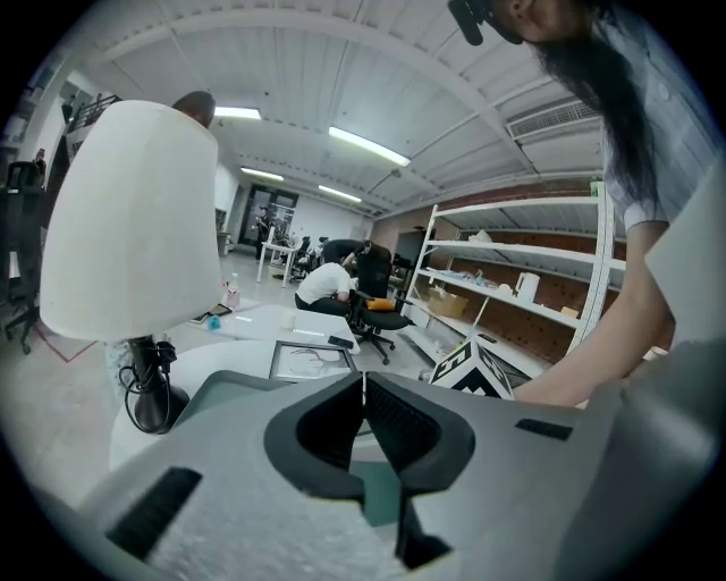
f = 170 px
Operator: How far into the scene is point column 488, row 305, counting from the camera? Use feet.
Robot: about 6.2 ft
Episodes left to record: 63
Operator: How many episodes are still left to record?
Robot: There are 63 episodes left to record.
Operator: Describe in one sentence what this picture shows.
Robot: A wide fisheye view from above a gripper shows a workshop-like room with a lamp on a table, metal shelves, office chairs and several people.
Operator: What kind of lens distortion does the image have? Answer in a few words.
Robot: Strong fisheye distortion with dark corners
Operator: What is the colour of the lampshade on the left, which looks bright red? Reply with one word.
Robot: White
